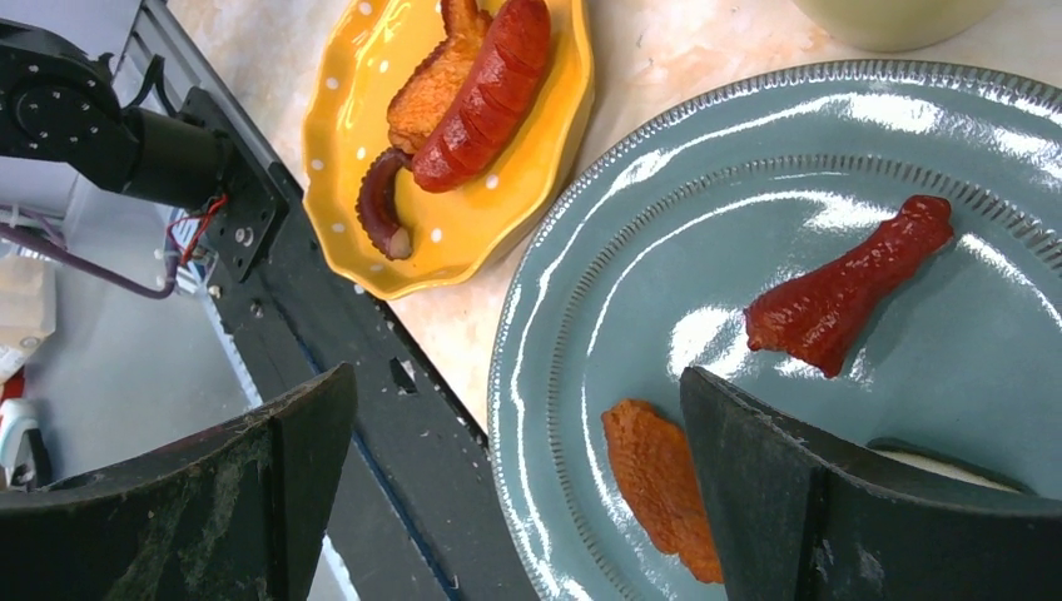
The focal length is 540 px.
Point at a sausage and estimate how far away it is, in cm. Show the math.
Location: (492, 105)
Edge pixels: (464, 83), (523, 118)
Span in pixels = √((523 - 464)² + (118 - 83)²) = 69 px
Actual span ≈ 2.9 cm
Depth = focal length · actual span / span in pixels = 540 · 2.9 / 69 = 22.7 cm
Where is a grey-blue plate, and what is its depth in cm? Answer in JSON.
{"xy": [750, 184], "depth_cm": 18.3}
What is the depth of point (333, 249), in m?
0.297
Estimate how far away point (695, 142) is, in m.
0.189
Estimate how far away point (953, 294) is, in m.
0.153
